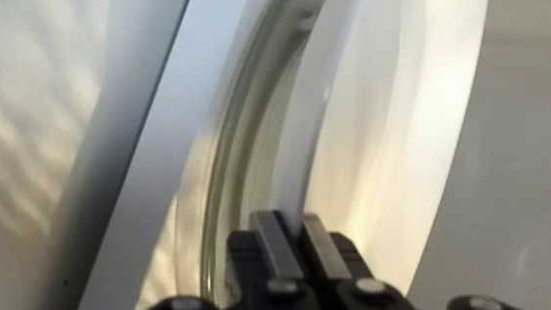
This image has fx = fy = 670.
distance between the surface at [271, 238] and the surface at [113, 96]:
6 in
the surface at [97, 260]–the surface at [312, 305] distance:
7 in
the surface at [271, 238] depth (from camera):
6 in
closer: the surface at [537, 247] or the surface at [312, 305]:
the surface at [312, 305]
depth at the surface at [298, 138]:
7 in
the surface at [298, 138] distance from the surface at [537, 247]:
14 in
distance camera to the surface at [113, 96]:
11 in
